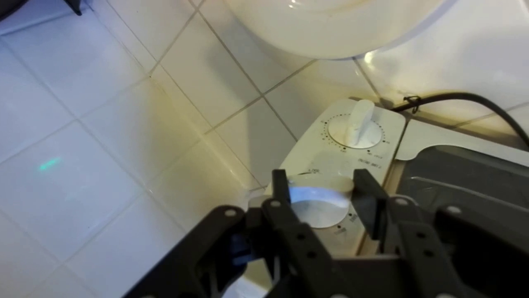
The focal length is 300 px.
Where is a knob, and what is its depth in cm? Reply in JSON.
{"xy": [355, 131], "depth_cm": 21.1}
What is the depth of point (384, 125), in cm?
23.0
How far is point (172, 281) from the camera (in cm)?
8.5
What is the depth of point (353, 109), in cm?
22.4
